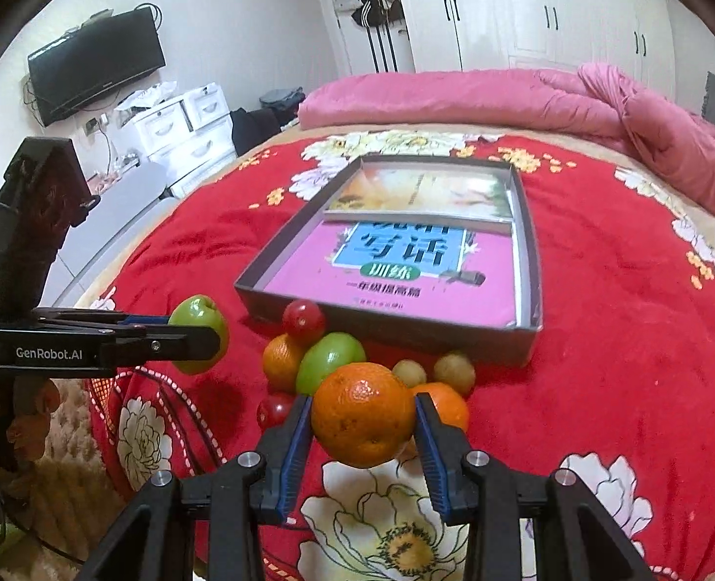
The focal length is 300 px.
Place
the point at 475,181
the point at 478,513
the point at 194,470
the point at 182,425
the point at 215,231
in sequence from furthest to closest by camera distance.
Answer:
the point at 215,231, the point at 475,181, the point at 182,425, the point at 194,470, the point at 478,513

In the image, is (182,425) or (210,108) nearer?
(182,425)

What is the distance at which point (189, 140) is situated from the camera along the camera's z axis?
1.193 meters

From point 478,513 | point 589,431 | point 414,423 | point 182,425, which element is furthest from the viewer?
point 182,425

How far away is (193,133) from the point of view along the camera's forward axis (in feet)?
3.931

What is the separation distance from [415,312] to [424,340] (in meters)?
0.035

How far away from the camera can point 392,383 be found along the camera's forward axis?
0.100 meters

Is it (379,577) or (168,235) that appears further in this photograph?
(168,235)

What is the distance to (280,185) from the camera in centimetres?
44.2

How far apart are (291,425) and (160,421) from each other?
0.605 ft

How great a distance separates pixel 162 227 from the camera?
17.76 inches

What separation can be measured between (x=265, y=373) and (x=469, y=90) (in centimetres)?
79.7

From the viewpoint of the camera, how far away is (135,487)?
15.8cm

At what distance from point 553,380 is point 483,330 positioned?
2.34 inches

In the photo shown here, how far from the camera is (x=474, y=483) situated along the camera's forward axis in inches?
2.42

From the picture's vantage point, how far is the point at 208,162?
1.321 metres

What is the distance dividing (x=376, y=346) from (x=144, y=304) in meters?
0.276

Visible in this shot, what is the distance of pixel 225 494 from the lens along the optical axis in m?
0.056

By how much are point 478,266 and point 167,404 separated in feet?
0.933

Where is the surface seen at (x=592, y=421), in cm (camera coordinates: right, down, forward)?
(13.7, 7.1, 12.3)

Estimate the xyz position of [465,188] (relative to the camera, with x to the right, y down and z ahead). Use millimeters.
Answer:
(130, -128, 337)

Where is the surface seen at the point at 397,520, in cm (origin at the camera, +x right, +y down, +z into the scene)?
(2.0, 11.7, 12.0)

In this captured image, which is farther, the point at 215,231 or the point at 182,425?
the point at 215,231
